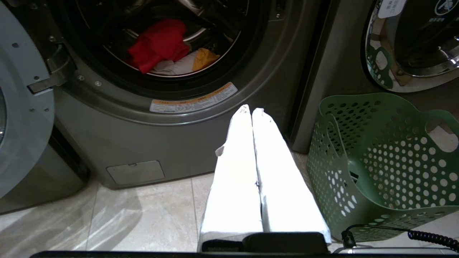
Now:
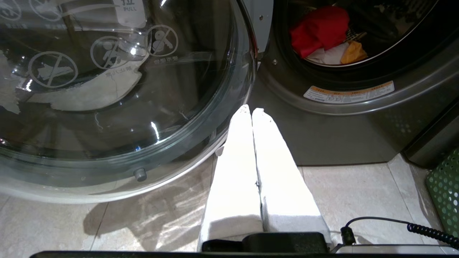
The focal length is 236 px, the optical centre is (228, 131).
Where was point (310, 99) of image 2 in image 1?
[159, 112]
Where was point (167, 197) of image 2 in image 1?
[37, 245]
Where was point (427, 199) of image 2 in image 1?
[310, 184]
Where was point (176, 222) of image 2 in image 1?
out of view
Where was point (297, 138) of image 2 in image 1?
[166, 152]
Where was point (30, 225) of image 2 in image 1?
out of view
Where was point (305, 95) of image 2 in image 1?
[152, 110]
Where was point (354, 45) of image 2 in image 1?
[202, 52]
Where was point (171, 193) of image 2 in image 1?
[44, 238]
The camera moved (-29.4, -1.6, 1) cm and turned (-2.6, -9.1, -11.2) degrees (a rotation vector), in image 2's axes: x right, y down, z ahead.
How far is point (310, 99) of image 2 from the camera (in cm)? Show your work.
Match in image 1: (159, 112)
Lens distortion: small
Corrected for the turn = (159, 112) rotated by (2.6, 9.1, 11.2) degrees = (204, 93)
Disparity in x = 204 - 310 = -106 px
Pixels from centre = 204 - 228 = -24 px
Depth = (focal length × move right - pixels from centre × move ahead) / disparity = (236 × (-29.4) - (-24) × 1) / (-106) = (-6938.4 - (-24)) / (-106) = -6914.4 / (-106) = 65.2 cm
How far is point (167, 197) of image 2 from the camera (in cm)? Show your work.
Match in image 1: (37, 245)
Lens distortion: small
Corrected for the turn = (37, 245) rotated by (2.6, 9.1, 11.2) degrees = (80, 190)
Disparity in x = 80 - 167 = -87 px
Pixels from centre = 80 - 228 = -148 px
Depth = (focal length × move right - pixels from centre × move ahead) / disparity = (236 × (-29.4) - (-148) × 1) / (-87) = (-6938.4 - (-148)) / (-87) = -6790.4 / (-87) = 78.1 cm
